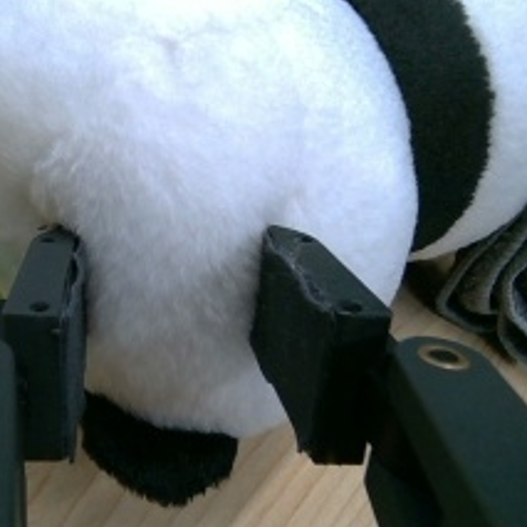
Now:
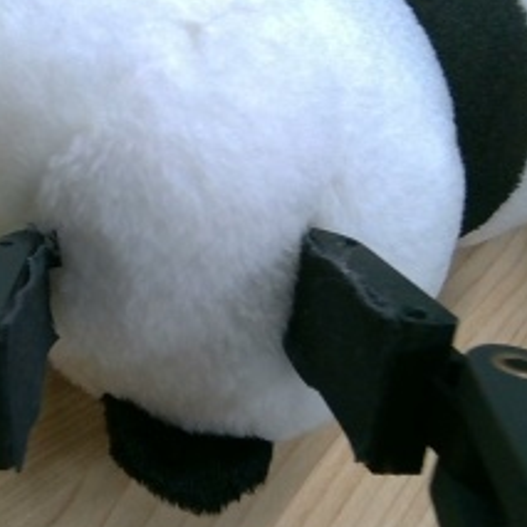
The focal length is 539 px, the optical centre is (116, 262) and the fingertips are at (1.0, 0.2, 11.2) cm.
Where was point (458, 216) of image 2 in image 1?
[410, 230]
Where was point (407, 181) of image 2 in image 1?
[361, 196]
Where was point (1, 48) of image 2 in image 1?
out of view
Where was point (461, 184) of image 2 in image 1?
[413, 200]
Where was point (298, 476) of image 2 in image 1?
[260, 472]
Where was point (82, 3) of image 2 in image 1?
[66, 17]
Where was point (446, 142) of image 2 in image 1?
[399, 161]
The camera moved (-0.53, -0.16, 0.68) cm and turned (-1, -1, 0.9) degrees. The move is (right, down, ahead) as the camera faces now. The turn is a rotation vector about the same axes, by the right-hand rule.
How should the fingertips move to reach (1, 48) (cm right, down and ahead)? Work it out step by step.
In image 1: out of view, so can't triangulate
Estimated depth ≈ 9.6 cm
Right of the camera = (x - centre x) * depth / focal length = (1 - 116) * 9.6 / 539 = -2.0 cm
Down from the camera = (y - centre y) * depth / focal length = (48 - 262) * 9.6 / 539 = -3.8 cm
Offset = (right, down, depth) - fingertips = (-2.0, -3.8, 9.6) - (1.0, 0.2, 11.2) = (-3.0, -4.0, -1.6) cm
Would the fingertips close on that exact spot? no
